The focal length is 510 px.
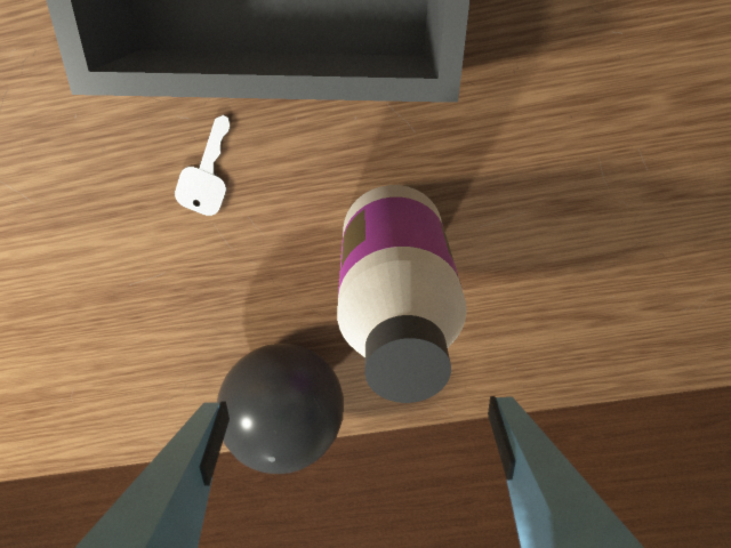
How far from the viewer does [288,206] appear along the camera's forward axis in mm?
260

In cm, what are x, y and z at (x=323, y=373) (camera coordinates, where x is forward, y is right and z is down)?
(27.3, -2.2, 5.4)

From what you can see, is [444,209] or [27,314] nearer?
[444,209]

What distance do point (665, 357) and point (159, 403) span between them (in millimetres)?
323

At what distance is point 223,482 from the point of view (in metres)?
1.44

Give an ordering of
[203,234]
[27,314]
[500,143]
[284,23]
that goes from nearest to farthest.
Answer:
[284,23]
[500,143]
[203,234]
[27,314]

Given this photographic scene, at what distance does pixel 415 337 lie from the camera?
17.0 cm

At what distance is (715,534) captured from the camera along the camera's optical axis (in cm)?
159.2

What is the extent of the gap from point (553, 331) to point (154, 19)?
0.855ft

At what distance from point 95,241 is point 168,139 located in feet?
0.24

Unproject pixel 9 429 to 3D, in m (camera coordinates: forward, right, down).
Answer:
(0.346, -0.242, 0.106)

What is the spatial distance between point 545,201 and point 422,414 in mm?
163

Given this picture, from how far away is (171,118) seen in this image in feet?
0.78

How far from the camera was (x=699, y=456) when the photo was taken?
1.39 meters

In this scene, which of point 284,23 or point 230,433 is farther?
point 230,433

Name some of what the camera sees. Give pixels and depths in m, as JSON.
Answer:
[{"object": "ball", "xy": [281, 408], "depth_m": 0.253}, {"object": "key", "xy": [205, 175], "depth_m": 0.247}, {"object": "bottle", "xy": [400, 292], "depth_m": 0.185}]

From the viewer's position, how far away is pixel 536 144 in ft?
0.80

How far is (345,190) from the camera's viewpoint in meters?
0.26
